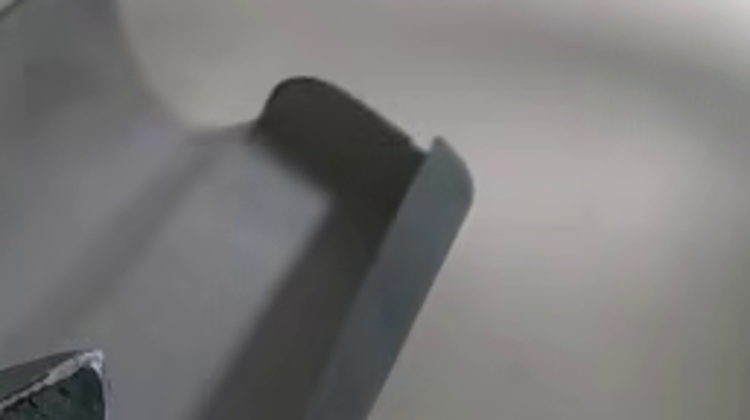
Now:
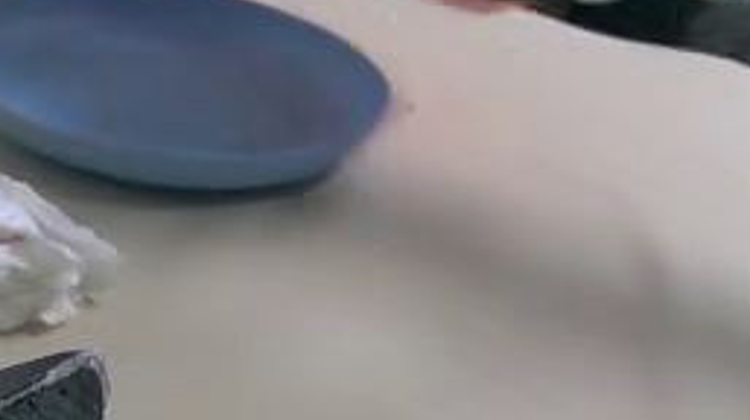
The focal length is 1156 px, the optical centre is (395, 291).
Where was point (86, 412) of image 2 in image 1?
on the gripper
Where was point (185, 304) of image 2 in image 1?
out of view
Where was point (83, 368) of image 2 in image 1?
on the gripper
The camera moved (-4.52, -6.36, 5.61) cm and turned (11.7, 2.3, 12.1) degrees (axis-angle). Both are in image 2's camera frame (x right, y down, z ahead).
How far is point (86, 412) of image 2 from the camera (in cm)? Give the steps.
Match in image 1: it moves with the camera, so can't triangulate
Depth by eye: about 9.6 cm
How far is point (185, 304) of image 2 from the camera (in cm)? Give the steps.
Match in image 1: out of view, so can't triangulate
Depth by eye: about 37.9 cm
